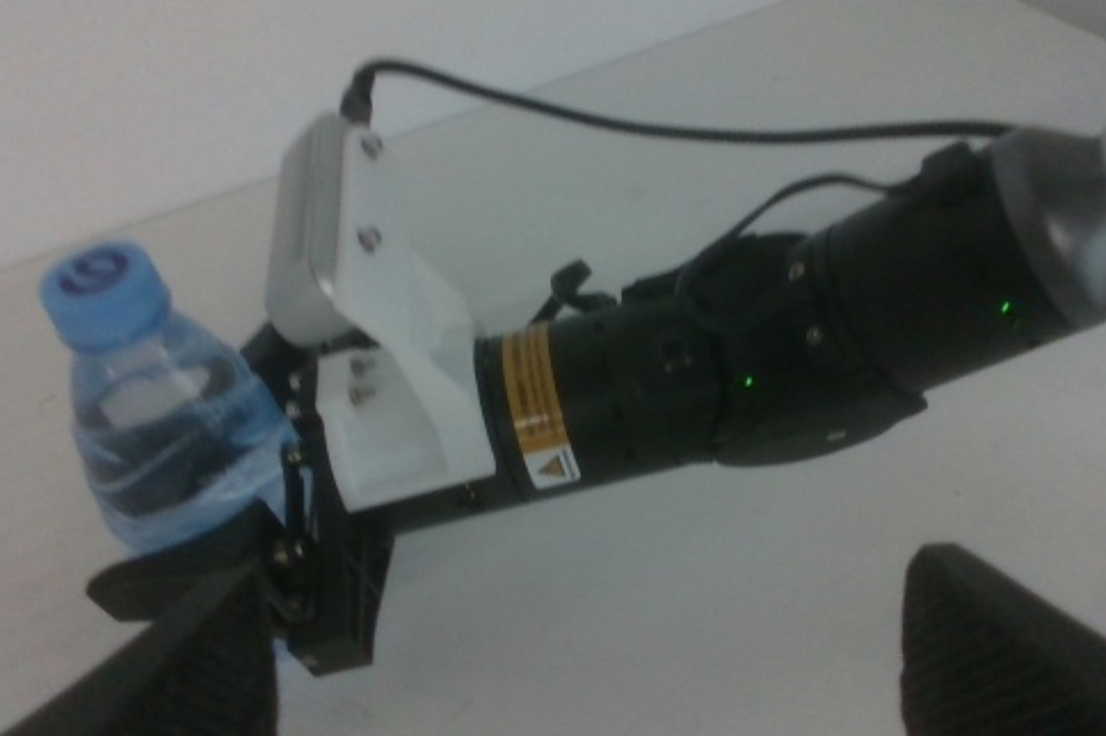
Input: How far away from the viewer does the bottle sit?
Options: 29 centimeters | 63 centimeters
Output: 29 centimeters
Input: Need the bottle's length.
Options: 8 centimeters | 12 centimeters
Output: 8 centimeters
